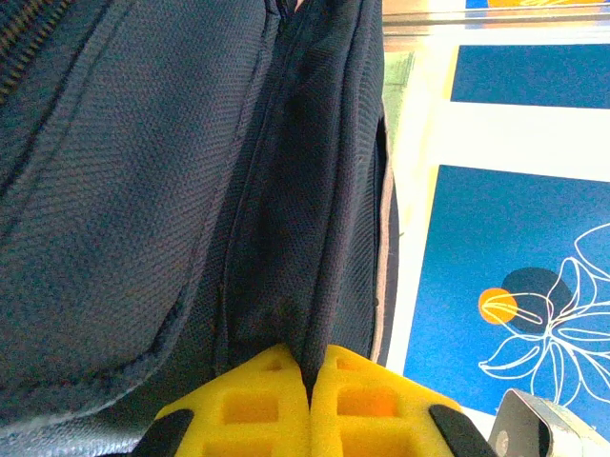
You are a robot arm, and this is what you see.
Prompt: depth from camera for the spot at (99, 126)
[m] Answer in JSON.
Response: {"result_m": 0.075}

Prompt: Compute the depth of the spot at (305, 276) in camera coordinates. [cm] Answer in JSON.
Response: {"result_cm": 8.7}

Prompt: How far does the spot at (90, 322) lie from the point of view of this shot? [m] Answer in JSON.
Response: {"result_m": 0.072}

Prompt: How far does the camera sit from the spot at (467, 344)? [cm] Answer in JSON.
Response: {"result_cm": 65.5}

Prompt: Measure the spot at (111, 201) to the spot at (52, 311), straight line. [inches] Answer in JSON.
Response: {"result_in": 0.9}

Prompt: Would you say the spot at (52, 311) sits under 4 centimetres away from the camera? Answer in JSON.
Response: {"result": false}

